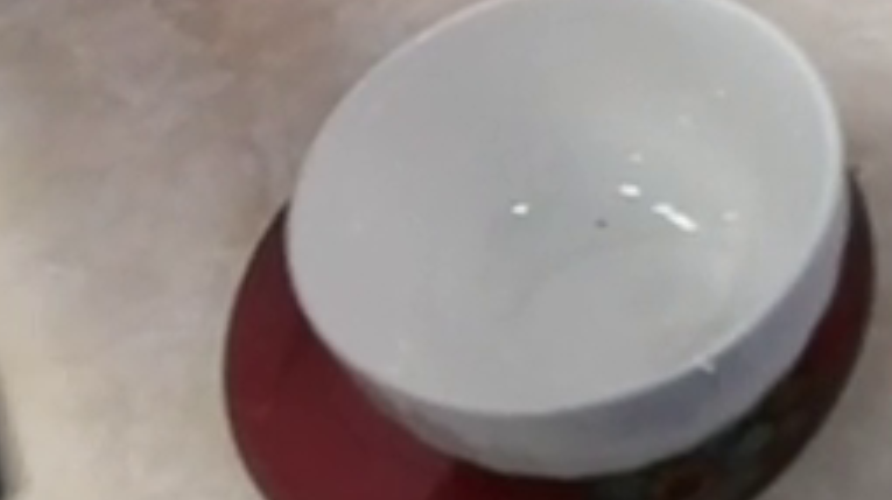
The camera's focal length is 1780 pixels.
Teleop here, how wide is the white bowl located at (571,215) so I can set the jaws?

About 4.6 inches.

